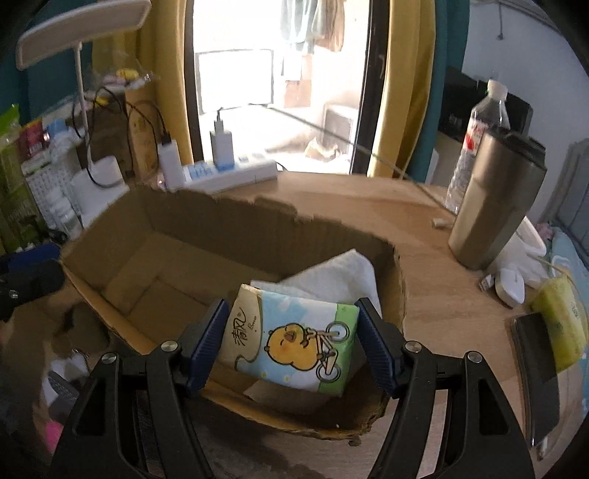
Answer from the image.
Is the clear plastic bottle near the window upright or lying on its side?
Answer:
Upright
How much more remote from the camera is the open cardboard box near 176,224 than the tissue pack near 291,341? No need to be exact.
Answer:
12 centimetres
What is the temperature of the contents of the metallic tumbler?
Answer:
The temperature of the tumbler's contents cannot be determined from the photo.
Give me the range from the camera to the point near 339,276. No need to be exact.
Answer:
12 centimetres
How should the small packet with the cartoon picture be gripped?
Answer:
Gently, without squeezing it hard
